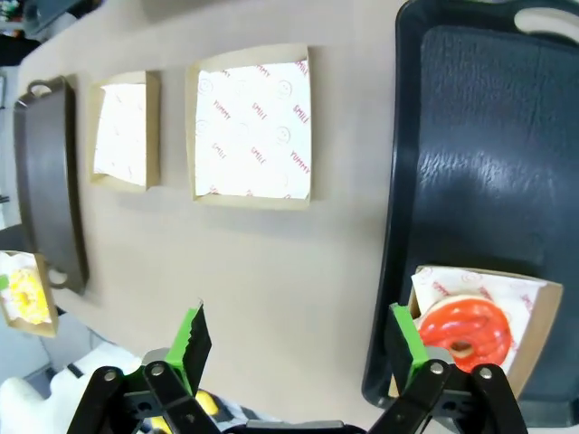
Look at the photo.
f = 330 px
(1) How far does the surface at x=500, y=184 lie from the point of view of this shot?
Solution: ~9.1 inches.
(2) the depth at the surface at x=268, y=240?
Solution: ~13.4 inches.
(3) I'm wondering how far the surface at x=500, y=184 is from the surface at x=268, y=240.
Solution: ~9.0 inches.
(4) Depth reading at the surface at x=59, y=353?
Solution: ~106.3 inches.
